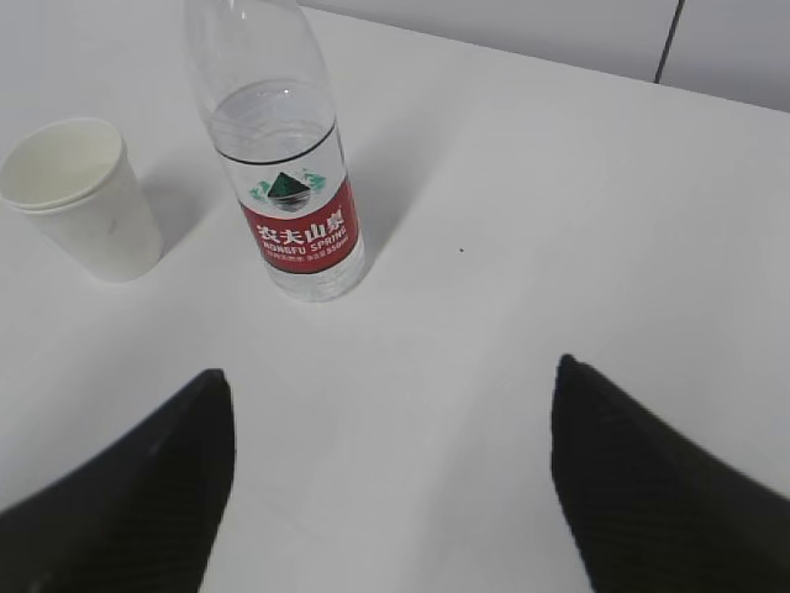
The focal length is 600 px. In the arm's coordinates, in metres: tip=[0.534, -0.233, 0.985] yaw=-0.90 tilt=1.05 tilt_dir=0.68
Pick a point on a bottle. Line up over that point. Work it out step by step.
Bottle: pixel (256, 68)
Where the gripper would land: (398, 579)
Error right in the image ≈ -0.057 m
Error up in the image ≈ 0.176 m
Image right, in the arm's axes = (cos(yaw), sin(yaw)) = (cos(-0.90), sin(-0.90)) = (0.622, -0.783)
Image up, in the arm's axes = (-sin(yaw), cos(yaw)) = (0.783, 0.622)
Move = error right * image right + error up * image up = -0.057 * (0.622, -0.783) + 0.176 * (0.783, 0.622) = (0.102, 0.154) m
Target = tip + move = (0.534, -0.233) + (0.102, 0.154) = (0.636, -0.079) m
Length of the move = sqrt(0.102^2 + 0.154^2) = 0.185 m
Lined up before moving (within 0.02 m)? 0.185 >= 0.02, so no
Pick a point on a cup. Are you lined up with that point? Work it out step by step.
Cup: pixel (67, 176)
Where the gripper would land: (398, 579)
Error right in the image ≈ -0.197 m
Error up in the image ≈ 0.220 m
Image right, in the arm's axes = (cos(yaw), sin(yaw)) = (cos(-0.90), sin(-0.90)) = (0.622, -0.783)
Image up, in the arm's axes = (-sin(yaw), cos(yaw)) = (0.783, 0.622)
Move = error right * image right + error up * image up = -0.197 * (0.622, -0.783) + 0.220 * (0.783, 0.622) = (0.050, 0.291) m
Target = tip + move = (0.534, -0.233) + (0.050, 0.291) = (0.584, 0.058) m
Length of the move = sqrt(0.050^2 + 0.291^2) = 0.295 m
Lined up (within 0.02 m)? 0.295 >= 0.02, so no
